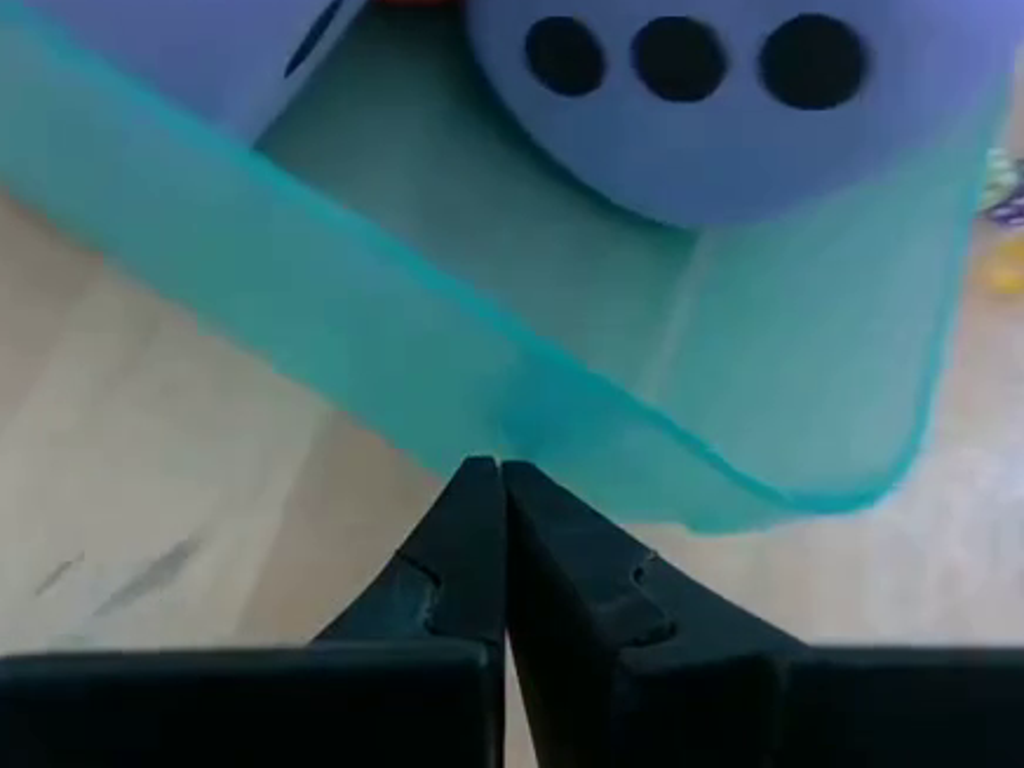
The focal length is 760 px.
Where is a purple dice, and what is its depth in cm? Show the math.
Pixel: (729, 62)
Edge pixels: (487, 73), (1008, 73)
Size in pixels = 1008 - 487 = 521 px
True size: about 9.6 cm
Distance = focal length * true size / size in pixels = 760 * 9.6 / 521 = 14.0 cm
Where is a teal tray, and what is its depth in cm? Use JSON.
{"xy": [701, 367], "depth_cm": 16.6}
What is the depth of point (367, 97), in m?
0.168
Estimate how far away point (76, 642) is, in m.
0.114
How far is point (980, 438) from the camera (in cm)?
18.4
